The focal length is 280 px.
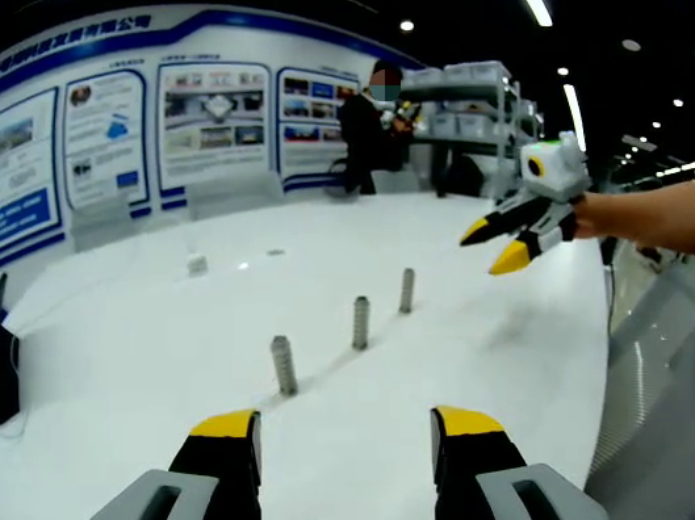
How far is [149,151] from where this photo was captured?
5.005ft

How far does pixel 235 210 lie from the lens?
42.52 inches

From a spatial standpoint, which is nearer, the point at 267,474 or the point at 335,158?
the point at 267,474

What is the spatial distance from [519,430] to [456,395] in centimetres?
6.8

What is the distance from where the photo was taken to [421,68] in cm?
313.0

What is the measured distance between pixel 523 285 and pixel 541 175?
23.9 centimetres

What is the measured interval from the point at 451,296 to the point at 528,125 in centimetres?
350.1

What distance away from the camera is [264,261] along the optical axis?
51.7 centimetres

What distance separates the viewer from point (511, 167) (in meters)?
2.588

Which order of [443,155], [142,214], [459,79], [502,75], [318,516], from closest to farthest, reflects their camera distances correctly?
[318,516]
[142,214]
[502,75]
[459,79]
[443,155]

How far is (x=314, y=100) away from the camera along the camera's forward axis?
230.3cm

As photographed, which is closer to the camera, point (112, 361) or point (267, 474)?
point (267, 474)

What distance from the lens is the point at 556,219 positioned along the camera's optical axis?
0.244 metres

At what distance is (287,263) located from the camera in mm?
513

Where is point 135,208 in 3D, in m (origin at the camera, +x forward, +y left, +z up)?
(1.575, 1.521, 0.411)

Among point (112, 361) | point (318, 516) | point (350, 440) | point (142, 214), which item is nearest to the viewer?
point (318, 516)

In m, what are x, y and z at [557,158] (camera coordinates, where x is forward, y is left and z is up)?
(0.233, -0.235, 0.119)

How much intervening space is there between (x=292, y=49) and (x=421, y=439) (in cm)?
279.1

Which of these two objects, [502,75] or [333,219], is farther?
[502,75]

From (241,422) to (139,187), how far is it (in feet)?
7.061

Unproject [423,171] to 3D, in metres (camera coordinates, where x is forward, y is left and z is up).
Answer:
(3.771, -1.090, 1.283)

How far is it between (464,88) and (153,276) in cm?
281.6

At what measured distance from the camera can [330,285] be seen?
0.424 meters
